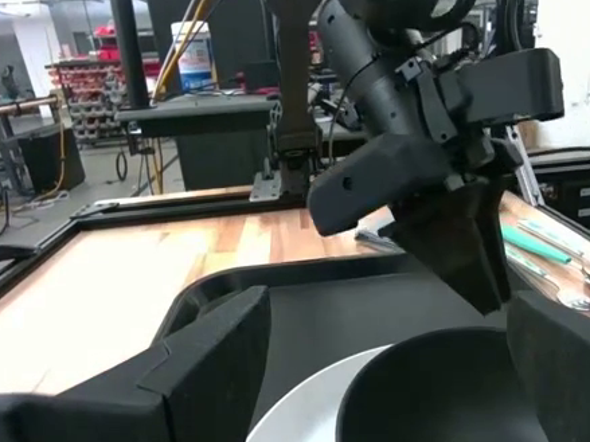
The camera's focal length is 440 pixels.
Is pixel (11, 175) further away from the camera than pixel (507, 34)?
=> yes
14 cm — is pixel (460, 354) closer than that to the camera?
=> no
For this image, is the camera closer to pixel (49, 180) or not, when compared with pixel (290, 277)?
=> no
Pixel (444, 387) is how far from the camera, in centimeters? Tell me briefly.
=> Roughly 25.0 cm.
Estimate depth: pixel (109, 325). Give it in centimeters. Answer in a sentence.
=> Its depth is about 47.3 cm.
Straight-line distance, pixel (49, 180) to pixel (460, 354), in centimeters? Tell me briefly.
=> approx 408.3 cm
